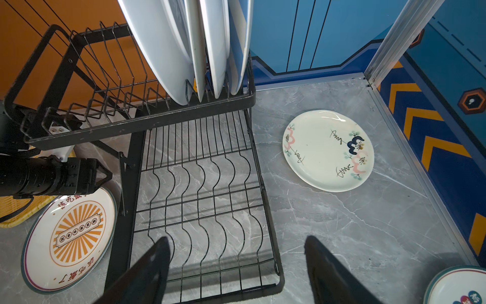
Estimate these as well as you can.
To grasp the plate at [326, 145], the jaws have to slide right.
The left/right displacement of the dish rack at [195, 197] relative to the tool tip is 9 cm left.
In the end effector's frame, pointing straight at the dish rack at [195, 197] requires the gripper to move down.
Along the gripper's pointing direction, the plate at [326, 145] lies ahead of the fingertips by 31 cm.
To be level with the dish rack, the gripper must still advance 24 cm.
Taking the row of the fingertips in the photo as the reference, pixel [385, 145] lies above it.
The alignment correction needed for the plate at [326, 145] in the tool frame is 22 cm right and 9 cm down.
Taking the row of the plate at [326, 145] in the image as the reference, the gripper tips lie below it.
